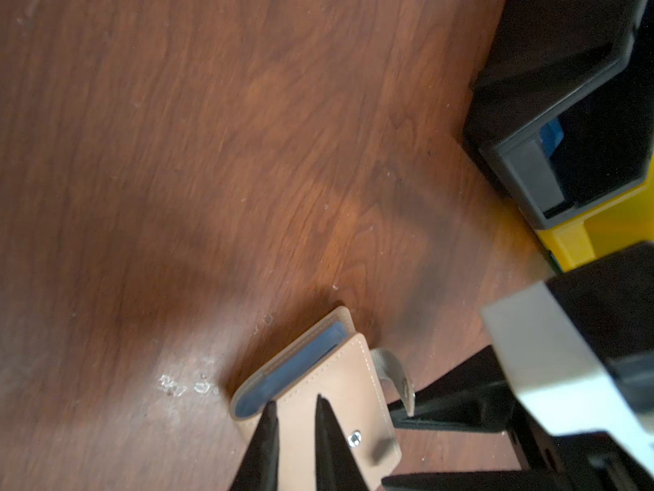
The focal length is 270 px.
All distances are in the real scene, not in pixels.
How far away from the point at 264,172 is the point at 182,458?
13.1 centimetres

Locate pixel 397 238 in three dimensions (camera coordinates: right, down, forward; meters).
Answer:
(0.047, -0.004, 0.194)

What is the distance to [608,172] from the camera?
240 millimetres

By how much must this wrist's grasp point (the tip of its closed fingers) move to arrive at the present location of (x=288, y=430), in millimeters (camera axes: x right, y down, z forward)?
(-9, 29, 33)

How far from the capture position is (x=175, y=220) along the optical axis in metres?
0.109

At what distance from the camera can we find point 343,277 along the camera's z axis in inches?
6.60

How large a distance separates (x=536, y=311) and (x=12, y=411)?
18.8 cm

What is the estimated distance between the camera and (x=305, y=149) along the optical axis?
143mm

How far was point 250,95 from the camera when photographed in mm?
123

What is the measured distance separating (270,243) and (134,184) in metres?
0.062

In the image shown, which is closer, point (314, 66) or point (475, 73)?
point (314, 66)

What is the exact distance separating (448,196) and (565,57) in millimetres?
94

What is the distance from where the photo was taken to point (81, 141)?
88 mm

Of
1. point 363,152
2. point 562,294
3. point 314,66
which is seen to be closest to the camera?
point 562,294

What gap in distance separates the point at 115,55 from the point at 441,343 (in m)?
0.272

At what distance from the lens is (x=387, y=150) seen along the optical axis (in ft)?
0.588

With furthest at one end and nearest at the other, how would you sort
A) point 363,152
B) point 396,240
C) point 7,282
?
point 396,240, point 363,152, point 7,282

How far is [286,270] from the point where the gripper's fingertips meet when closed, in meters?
0.064

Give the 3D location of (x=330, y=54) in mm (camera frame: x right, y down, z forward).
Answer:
(1, -93, 146)

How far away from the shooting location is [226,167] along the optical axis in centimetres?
11.9

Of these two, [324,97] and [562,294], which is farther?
[324,97]

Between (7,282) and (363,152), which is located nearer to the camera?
(7,282)

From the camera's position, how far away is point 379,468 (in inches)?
6.45

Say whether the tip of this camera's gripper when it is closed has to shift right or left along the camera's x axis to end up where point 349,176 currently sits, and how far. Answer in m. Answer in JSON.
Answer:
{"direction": "right", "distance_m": 0.022}

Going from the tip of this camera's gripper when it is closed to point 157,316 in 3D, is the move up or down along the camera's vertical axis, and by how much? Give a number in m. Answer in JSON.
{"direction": "up", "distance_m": 0.025}

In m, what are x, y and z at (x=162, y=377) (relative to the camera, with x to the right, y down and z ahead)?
(-0.071, 0.053, 0.111)

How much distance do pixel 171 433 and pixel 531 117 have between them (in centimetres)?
25.5
